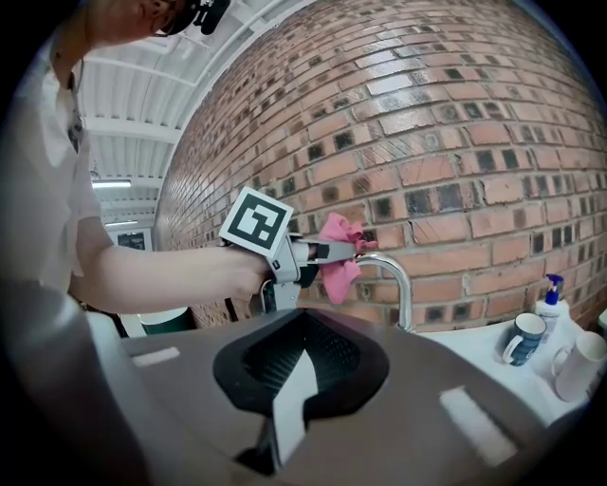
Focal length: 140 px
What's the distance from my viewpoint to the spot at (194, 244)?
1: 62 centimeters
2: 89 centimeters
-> 2: 89 centimeters
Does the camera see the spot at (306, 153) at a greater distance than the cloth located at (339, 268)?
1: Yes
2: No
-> 1: Yes
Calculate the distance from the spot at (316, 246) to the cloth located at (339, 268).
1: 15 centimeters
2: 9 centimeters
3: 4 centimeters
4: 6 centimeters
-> 4: 6 centimeters
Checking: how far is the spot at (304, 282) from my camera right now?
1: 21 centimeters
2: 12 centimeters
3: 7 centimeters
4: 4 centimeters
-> 1: 21 centimeters
